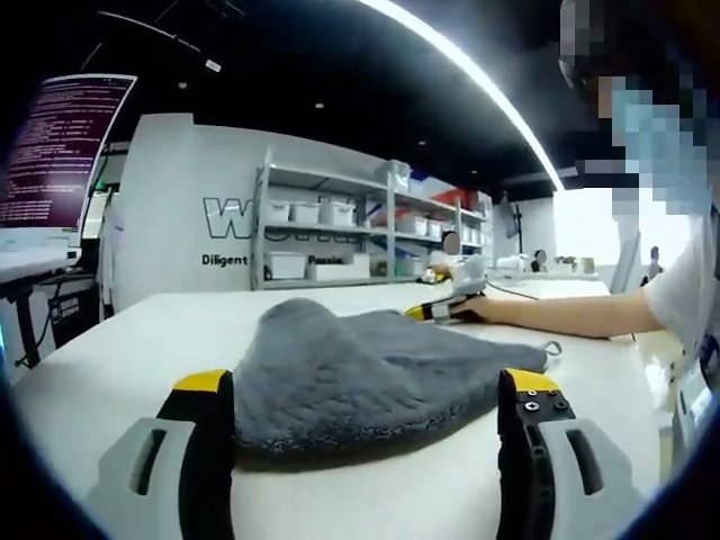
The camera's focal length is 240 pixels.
How far does point (x=486, y=150) lie from the point of view of this shot? Round it. Tell me briefly.
Answer: Seen from the camera, point (x=486, y=150) lies at a depth of 3.3 metres.
Camera-to-point (x=475, y=330) range? Round it. Tell me briefly.
Answer: Point (x=475, y=330) appears at a camera distance of 0.4 metres.
What is the direct line distance between point (x=397, y=260) and point (x=351, y=191)? Round it. Tell me briefly.
Answer: Straight-line distance, point (x=397, y=260) to point (x=351, y=191): 1.2 metres.
Looking at this photo, what's the depth of point (x=397, y=260)? Round it. Tell me briefly.
Answer: Looking through the camera, point (x=397, y=260) is about 3.4 metres away.
quick q: point (x=246, y=433) farther from cam than point (x=440, y=150)?
Answer: No.
Which is the more distant of point (x=351, y=191) and point (x=180, y=264)? Tell me briefly.
Answer: Depth comparison of point (x=351, y=191) and point (x=180, y=264): the farther is point (x=351, y=191).
need distance point (x=246, y=433) to point (x=440, y=150)
Round it. Tell me briefly.
Answer: The direct distance between point (x=246, y=433) and point (x=440, y=150) works out to 4.0 metres.
